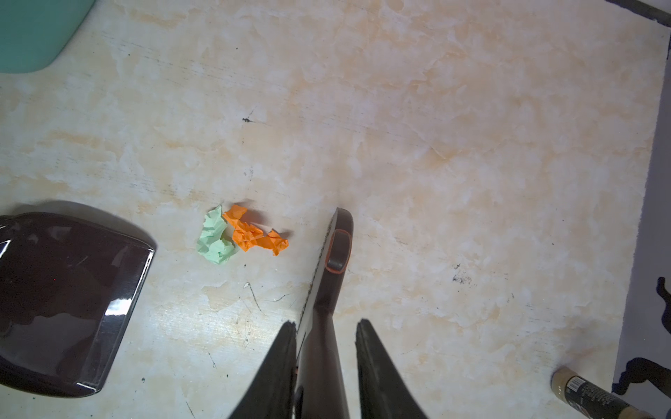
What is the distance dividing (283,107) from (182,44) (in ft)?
0.42

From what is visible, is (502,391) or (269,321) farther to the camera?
(502,391)

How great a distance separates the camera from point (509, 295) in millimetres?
314

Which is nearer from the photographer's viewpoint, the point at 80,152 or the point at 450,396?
the point at 80,152

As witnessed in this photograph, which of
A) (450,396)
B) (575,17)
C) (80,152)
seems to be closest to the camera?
(80,152)

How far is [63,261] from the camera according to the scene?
24.7cm

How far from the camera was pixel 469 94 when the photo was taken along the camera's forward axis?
0.31m

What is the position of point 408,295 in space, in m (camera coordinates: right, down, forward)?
(0.104, 0.114, 0.297)

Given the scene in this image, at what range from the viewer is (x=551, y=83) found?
0.33 m

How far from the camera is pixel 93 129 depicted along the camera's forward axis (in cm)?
25.6

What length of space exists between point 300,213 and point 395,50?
0.23 meters

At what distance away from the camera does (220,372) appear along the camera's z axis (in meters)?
0.27

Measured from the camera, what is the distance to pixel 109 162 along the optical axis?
0.26 metres

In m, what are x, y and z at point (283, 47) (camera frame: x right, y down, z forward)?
(-0.050, -0.170, 0.282)

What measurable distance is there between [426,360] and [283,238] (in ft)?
0.76

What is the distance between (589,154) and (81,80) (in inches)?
25.38

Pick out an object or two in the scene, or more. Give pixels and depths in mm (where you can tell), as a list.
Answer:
- brush (332, 276)
- paper scraps (241, 236): 255 mm

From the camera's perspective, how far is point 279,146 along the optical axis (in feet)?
0.92
